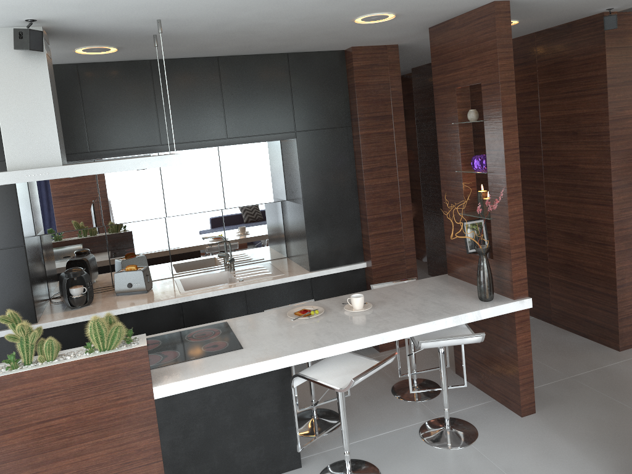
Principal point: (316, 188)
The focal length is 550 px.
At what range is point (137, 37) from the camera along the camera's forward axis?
320 cm

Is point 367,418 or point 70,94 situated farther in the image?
point 70,94

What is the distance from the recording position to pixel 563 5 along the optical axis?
3.54m

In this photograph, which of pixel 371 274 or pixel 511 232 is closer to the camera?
pixel 511 232

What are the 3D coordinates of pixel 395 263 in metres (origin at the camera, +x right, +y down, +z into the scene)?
(0.67, 0.63, 4.62)

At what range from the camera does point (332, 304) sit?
3608 mm

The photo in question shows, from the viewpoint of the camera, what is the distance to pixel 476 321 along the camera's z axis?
3.75 meters

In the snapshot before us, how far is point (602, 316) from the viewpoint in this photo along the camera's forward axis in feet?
14.1

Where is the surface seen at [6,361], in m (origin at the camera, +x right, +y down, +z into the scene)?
(-1.42, 0.79, 2.50)

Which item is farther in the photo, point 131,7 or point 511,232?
point 511,232

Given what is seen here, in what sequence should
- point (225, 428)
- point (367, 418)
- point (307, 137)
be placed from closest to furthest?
1. point (225, 428)
2. point (367, 418)
3. point (307, 137)

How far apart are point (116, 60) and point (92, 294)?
178 centimetres

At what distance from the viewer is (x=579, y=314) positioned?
453 cm

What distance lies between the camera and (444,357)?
3.26m

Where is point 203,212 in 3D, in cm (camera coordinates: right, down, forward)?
(-96, 20, 467)

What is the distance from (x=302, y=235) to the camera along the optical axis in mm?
4584

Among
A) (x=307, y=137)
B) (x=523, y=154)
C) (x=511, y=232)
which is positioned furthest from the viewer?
(x=523, y=154)

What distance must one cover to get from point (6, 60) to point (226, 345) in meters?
1.85

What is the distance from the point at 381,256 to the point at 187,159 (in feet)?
5.96

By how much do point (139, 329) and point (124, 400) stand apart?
1532mm

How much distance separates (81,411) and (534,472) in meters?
2.33

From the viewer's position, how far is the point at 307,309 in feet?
11.5

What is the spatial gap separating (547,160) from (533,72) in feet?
2.49
